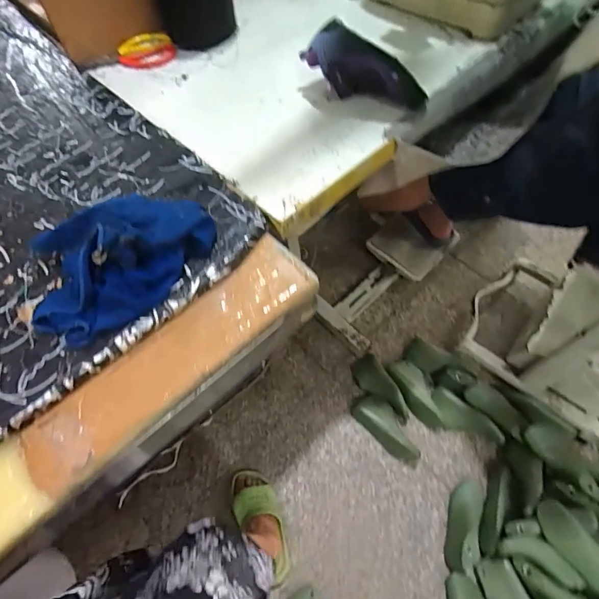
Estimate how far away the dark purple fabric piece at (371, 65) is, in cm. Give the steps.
Edge pixels: (312, 38), (418, 110)
True size ≈ 18.6 cm
Size in the image = sqrt((418 - 312)^2 + (110 - 38)^2) = 128 px
Focal length ≈ 400 px
Depth = focal length * true size / size in the image = 400 * 18.6 / 128 = 58.1 cm
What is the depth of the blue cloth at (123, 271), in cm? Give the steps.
Edge pixels: (32, 318), (215, 222)
True size ≈ 22.1 cm
Size in the image = sqrt((215 - 32)^2 + (318 - 222)^2) = 207 px
Depth = focal length * true size / size in the image = 400 * 22.1 / 207 = 42.7 cm
